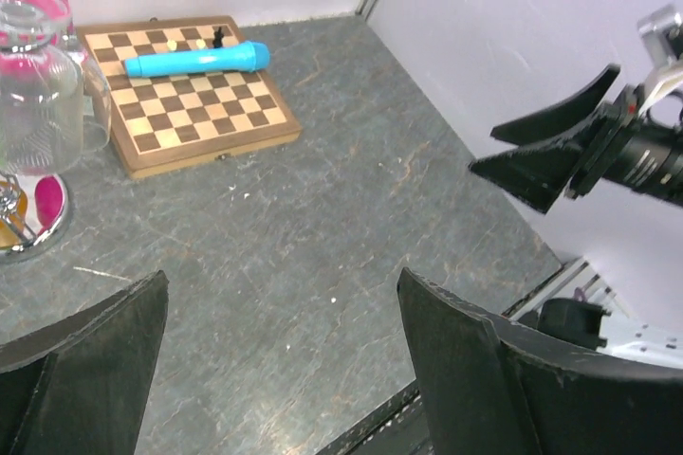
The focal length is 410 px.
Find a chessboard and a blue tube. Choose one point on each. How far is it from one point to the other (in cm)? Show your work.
Chessboard: at (192, 118), depth ≈ 63.1 cm
Blue tube: at (245, 57), depth ≈ 67.6 cm
Difference in the image plane ≈ 13.8 cm
Depth difference = 67.6 - 63.1 = 4.5 cm
Total distance = √(difference in the image plane² + depth difference²) = √(13.8² + 4.5²) = 14.5 cm
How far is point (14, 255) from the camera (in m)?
0.48
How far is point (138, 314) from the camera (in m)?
0.12
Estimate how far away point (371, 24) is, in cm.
99.5
